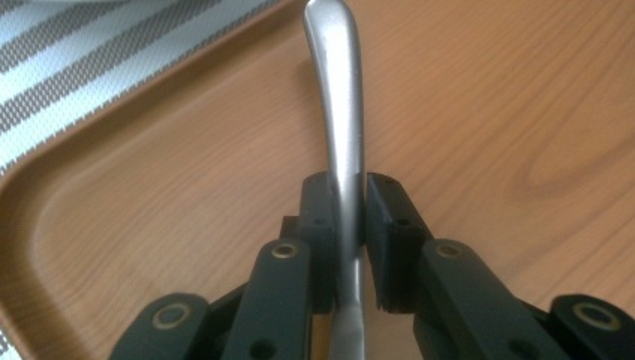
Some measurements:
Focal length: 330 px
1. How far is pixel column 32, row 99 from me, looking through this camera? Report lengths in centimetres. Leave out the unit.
12.6
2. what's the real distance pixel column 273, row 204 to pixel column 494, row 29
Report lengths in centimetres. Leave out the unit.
13.2
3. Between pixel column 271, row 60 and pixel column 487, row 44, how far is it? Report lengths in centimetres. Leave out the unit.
10.0
